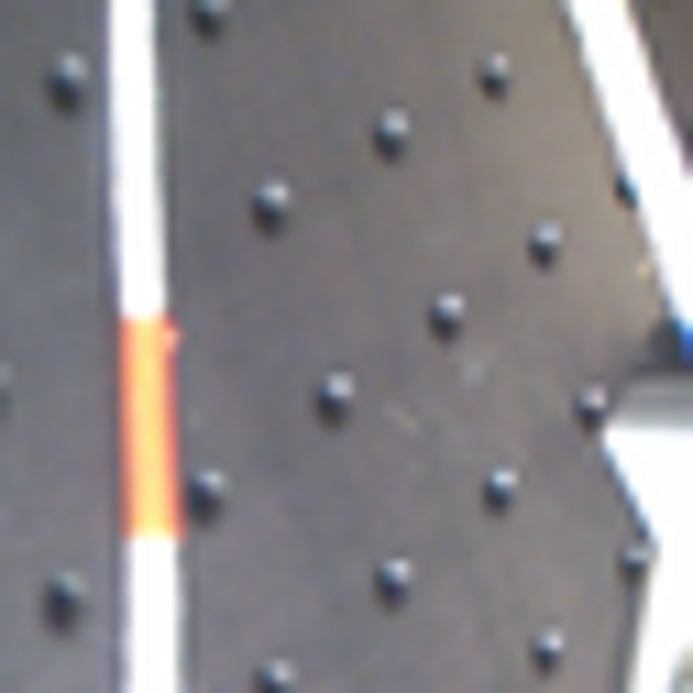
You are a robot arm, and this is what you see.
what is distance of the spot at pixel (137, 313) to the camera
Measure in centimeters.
16.2
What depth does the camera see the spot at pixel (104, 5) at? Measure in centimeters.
16.6
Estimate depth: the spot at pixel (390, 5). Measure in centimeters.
19.3
